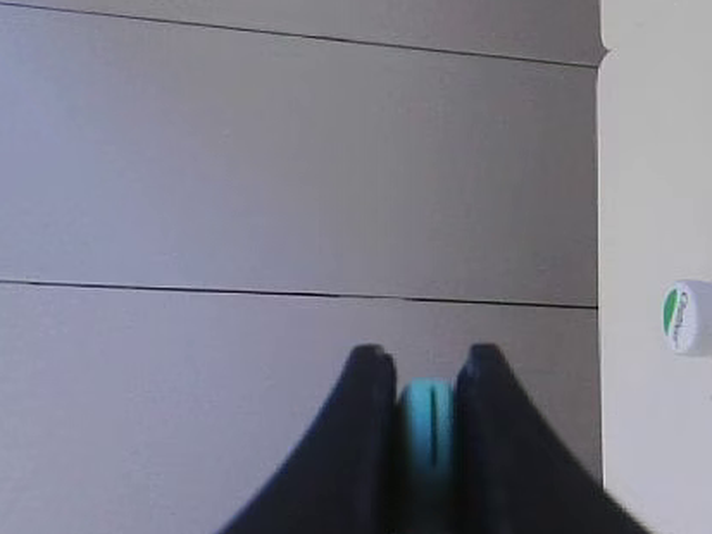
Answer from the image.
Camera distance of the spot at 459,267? 1.48 meters.
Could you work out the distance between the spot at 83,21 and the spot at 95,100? 0.13 meters.
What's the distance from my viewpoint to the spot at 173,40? 1.41 meters.
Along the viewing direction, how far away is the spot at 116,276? 1.39 meters.
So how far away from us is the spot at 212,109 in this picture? 1.42 meters.
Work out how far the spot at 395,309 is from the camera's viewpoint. 1.46 meters.
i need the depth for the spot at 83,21 1.39 meters.
